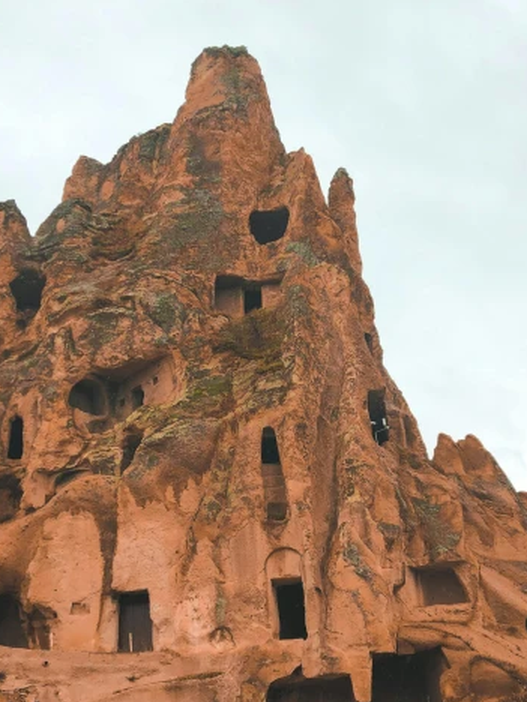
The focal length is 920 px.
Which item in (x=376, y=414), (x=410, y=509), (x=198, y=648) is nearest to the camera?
(x=198, y=648)

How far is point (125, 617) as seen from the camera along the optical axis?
25.0m

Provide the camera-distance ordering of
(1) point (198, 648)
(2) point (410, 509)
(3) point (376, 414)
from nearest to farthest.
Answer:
1. (1) point (198, 648)
2. (2) point (410, 509)
3. (3) point (376, 414)

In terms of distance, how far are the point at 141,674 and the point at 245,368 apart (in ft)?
33.7

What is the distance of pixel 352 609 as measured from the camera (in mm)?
22715

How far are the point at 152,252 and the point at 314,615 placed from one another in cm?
1463

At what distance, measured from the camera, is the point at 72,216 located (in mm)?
35826

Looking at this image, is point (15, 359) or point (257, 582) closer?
point (257, 582)

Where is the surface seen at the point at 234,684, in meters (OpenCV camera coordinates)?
(-0.69, 8.00, 21.84)

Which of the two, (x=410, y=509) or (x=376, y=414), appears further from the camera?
(x=376, y=414)

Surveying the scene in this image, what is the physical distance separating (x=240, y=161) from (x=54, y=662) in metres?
21.1

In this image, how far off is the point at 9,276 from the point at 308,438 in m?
15.0

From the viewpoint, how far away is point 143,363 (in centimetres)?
3009

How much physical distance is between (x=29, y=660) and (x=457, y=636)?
1068 cm

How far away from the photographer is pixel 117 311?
30099 millimetres

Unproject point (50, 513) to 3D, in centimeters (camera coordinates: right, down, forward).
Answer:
(-598, 458, 2594)

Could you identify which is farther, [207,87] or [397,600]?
[207,87]

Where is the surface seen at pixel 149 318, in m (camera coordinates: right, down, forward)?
(-3.66, -1.03, 29.87)

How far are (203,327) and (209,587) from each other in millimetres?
9458

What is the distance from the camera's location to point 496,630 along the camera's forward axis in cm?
2576

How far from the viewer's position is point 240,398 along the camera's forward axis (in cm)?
2741

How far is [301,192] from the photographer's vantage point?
112 feet

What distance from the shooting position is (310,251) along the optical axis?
32.6m
